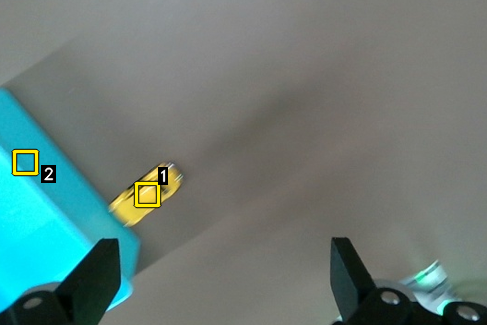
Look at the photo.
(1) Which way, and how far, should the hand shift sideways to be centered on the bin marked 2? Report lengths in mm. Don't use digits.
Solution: Two hundred fifty-two millimetres left.
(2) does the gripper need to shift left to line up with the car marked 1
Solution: Yes.
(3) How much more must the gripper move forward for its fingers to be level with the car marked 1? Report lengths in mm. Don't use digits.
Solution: Three hundred forty-one millimetres.
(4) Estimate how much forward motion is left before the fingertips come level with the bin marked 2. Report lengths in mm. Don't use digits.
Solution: Two hundred forty-nine millimetres.
